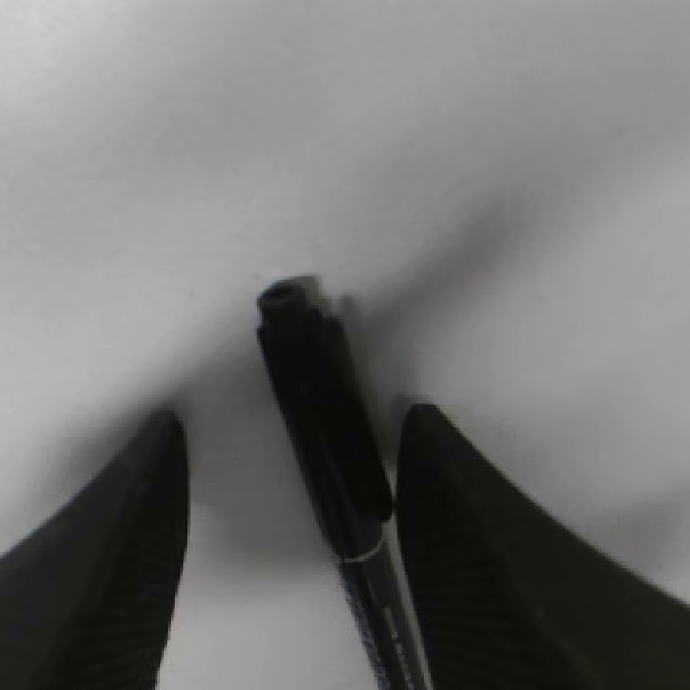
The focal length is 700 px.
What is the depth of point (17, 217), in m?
0.104
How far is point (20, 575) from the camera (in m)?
0.074
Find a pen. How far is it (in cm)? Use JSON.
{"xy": [305, 345], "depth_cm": 10.7}
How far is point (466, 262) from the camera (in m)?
0.109
